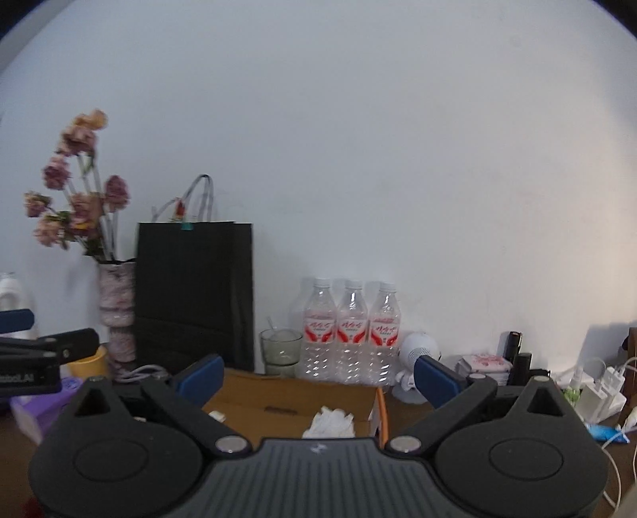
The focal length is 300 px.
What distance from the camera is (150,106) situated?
0.606 metres

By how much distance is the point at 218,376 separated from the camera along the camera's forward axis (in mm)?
118

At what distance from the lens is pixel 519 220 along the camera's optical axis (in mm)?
533

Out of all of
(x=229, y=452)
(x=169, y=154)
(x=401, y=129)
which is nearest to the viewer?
(x=229, y=452)

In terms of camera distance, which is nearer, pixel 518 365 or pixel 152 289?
pixel 518 365

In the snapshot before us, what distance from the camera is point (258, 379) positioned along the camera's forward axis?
488mm

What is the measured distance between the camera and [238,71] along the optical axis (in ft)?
1.854

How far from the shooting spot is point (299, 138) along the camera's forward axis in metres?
0.575

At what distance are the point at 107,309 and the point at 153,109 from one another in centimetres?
54.1

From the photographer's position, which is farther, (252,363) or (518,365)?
(252,363)

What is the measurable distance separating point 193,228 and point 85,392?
51.8cm

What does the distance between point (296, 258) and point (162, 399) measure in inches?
21.59

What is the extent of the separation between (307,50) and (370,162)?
339 millimetres

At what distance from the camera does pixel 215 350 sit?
0.537 metres

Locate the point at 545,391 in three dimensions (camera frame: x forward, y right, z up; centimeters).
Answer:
(6.8, 7.0, -3.2)

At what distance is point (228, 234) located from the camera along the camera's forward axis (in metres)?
0.510

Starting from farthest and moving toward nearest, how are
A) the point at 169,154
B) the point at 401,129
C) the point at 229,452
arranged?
the point at 169,154
the point at 401,129
the point at 229,452

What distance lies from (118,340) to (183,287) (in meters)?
0.258

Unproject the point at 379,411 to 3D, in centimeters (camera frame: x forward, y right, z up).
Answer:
(40.0, 8.5, -18.0)

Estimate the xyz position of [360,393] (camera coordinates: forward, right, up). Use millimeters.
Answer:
(474, 66, -178)

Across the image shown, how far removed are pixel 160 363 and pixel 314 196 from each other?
48.5cm

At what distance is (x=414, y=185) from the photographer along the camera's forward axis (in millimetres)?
558
